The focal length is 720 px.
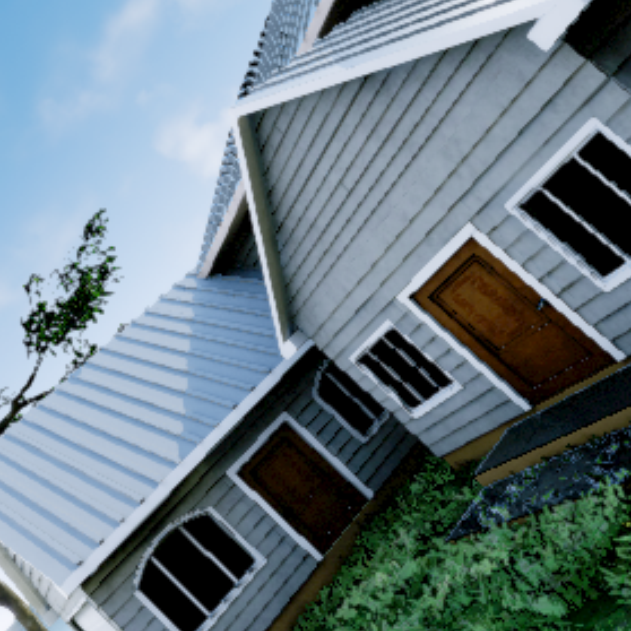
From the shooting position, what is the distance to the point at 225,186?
16724mm

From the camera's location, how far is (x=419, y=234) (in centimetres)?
931

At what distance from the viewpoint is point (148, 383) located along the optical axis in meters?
14.2

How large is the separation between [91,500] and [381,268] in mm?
6140

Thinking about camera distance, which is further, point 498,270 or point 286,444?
point 286,444

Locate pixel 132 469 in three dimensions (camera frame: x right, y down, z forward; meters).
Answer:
(-3.22, 2.70, 12.03)

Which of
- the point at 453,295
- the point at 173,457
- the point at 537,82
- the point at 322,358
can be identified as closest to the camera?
the point at 537,82

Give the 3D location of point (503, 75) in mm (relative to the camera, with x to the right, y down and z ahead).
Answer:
(1661, -2205, 7582)

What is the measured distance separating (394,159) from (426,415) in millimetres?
4211

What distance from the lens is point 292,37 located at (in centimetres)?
1301

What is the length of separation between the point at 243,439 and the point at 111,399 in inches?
121

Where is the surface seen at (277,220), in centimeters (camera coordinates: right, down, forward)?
(-65, -131, 1069)

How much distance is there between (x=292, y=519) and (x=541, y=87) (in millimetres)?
8168

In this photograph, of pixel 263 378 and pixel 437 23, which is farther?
pixel 263 378

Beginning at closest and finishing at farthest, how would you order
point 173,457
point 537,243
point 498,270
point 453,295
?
point 537,243 < point 498,270 < point 453,295 < point 173,457

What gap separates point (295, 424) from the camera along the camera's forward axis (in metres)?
13.6

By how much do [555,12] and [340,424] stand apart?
28.5 ft

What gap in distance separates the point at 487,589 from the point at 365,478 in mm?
6295

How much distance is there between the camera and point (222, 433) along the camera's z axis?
12.4 m

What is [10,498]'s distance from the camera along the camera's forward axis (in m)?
12.3

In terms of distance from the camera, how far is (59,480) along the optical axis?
40.7ft

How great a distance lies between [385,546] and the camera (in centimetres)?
1153

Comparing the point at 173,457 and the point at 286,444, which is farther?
the point at 286,444
